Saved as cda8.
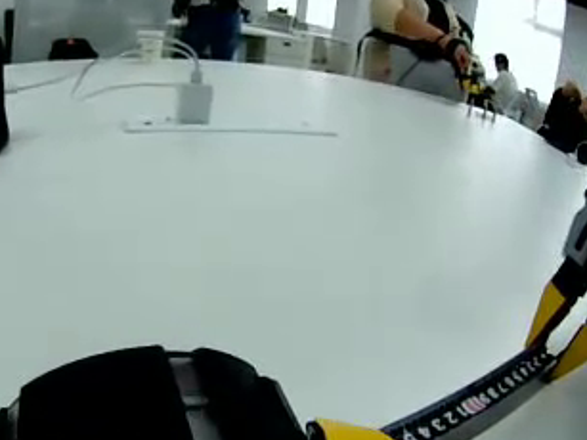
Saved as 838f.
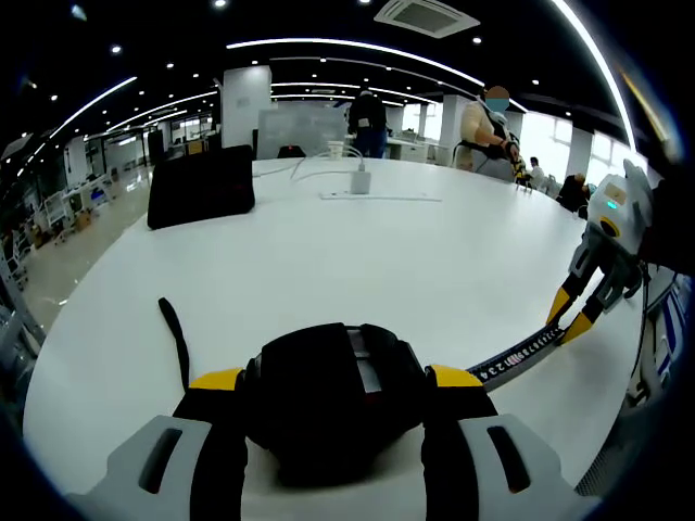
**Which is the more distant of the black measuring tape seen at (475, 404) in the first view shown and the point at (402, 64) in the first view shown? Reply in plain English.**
Looks like the point at (402, 64) in the first view shown.

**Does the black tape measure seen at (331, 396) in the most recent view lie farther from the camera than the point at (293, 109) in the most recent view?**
No

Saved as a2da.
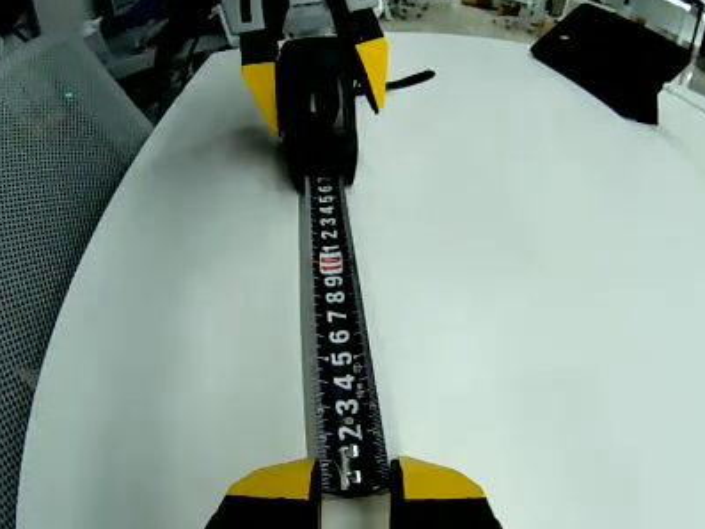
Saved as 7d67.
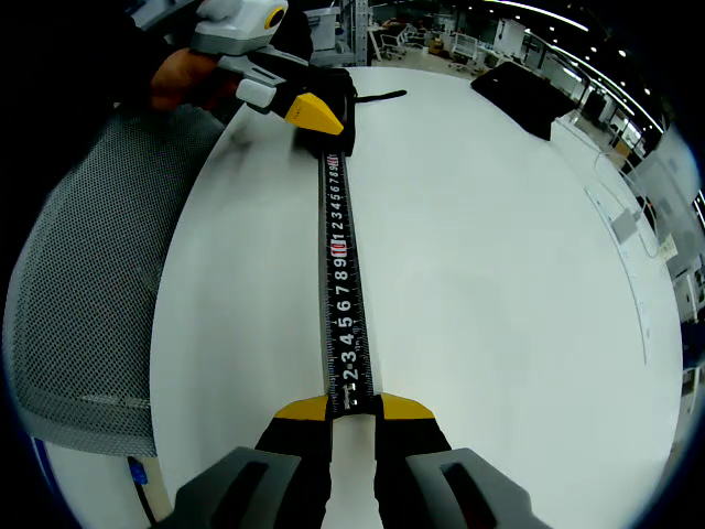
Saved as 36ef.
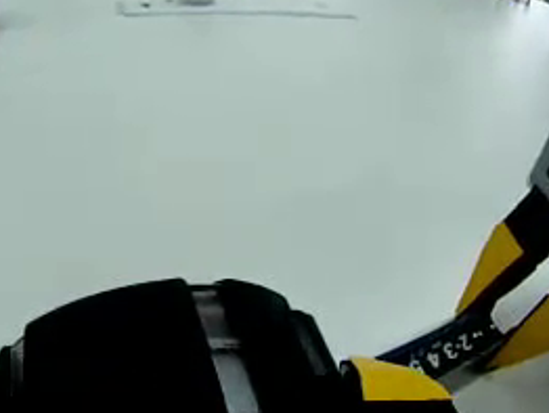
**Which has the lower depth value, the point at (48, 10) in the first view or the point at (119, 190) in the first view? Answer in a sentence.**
The point at (119, 190) in the first view is closest.

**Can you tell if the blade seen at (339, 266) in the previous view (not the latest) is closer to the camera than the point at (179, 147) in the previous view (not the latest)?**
Yes

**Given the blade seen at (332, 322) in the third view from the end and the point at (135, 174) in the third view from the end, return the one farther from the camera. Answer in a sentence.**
The point at (135, 174) in the third view from the end is deeper.

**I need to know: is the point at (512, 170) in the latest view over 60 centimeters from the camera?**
No

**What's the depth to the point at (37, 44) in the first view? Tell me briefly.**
89.1 centimeters or so.

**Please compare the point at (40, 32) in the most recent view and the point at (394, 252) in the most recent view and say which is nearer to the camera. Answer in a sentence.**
Pretty sure it's the point at (394, 252) in the most recent view.

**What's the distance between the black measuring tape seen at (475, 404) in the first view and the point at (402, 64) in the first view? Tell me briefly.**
148.0 centimeters

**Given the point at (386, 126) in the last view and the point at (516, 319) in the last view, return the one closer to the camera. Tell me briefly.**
Closer: the point at (516, 319) in the last view

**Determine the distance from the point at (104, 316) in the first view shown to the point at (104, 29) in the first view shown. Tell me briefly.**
approx 105.7 centimeters

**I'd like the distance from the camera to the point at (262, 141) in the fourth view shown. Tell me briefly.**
About 22.9 centimeters.

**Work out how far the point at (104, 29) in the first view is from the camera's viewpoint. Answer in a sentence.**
I'd say 96.7 centimeters.

